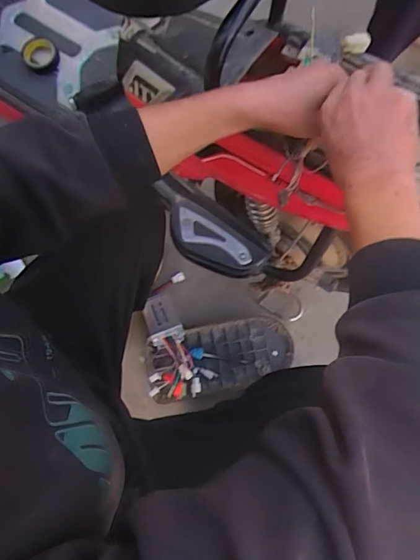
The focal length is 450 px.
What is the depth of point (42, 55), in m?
0.762
